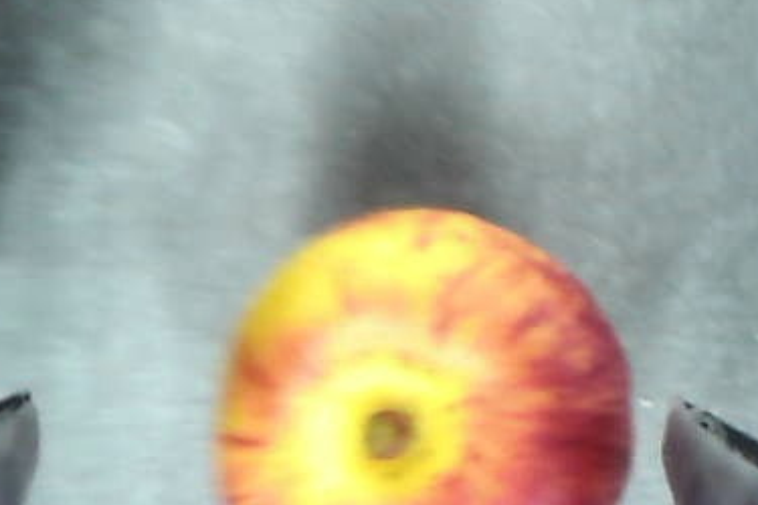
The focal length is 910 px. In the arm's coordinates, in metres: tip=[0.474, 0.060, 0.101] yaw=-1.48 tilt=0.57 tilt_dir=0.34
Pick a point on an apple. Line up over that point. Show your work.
Apple: at (421, 431)
Spot straight below the gripper: (394, 455)
Gap right in the picture: about 0.003 m
Gap up in the picture: about 0.004 m
Picture right, in the arm's axes = (cos(yaw), sin(yaw)) = (cos(-1.48), sin(-1.48)) = (0.091, -0.996)
Picture up, in the arm's axes = (-sin(yaw), cos(yaw)) = (0.996, 0.091)
Move = gap right * picture right + gap up * picture up = 0.003 * (0.091, -0.996) + 0.004 * (0.996, 0.091) = (0.004, -0.003) m
Goal = tip + move = (0.474, 0.060) + (0.004, -0.003) = (0.478, 0.057) m
Length of the move = sqrt(0.004^2 + (-0.003)^2) = 0.005 m
Lined up to begin with (within 0.02 m)? 0.005 < 0.02, so yes
